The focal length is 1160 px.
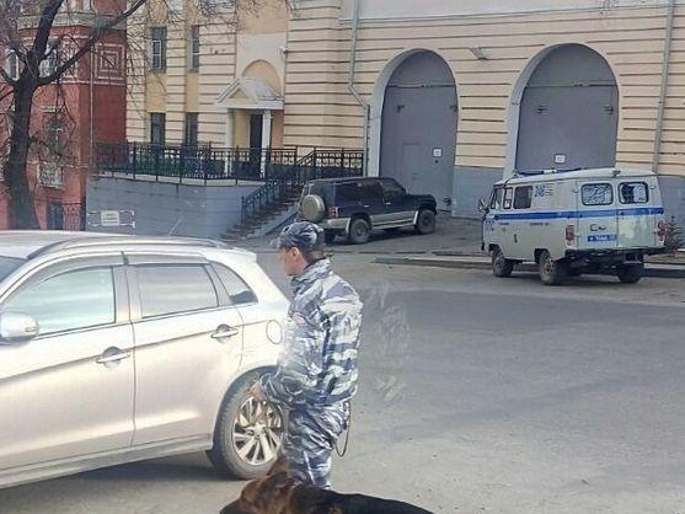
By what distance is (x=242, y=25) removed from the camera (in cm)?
3677

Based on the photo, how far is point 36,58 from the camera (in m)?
25.7

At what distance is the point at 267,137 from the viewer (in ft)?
133

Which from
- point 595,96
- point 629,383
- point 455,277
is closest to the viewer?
point 629,383

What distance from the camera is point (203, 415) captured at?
7.34 metres

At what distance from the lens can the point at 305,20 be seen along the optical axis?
1505 inches

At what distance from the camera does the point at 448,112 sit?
36.5m

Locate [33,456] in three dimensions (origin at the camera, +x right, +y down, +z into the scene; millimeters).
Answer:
(-1762, 1138, 6437)

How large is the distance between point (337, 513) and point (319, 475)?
2.55 ft

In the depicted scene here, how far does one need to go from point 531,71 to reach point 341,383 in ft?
98.1

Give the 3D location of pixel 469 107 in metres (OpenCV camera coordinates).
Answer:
(3.68, -4.36, 35.11)

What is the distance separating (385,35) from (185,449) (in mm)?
30845

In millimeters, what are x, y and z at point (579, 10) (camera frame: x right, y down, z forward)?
(6357, -6611, 32741)

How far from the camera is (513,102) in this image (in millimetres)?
34430

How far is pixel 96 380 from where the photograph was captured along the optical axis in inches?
264

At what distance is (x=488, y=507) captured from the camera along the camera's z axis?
7.32 meters

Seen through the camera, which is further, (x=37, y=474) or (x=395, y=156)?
(x=395, y=156)

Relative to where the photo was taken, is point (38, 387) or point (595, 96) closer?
point (38, 387)

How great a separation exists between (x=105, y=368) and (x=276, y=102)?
108 feet

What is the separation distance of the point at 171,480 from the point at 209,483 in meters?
0.27

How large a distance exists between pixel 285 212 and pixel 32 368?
29902 mm

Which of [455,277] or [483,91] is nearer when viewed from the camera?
[455,277]

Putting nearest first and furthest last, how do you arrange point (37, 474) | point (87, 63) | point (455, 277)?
point (37, 474) < point (455, 277) < point (87, 63)
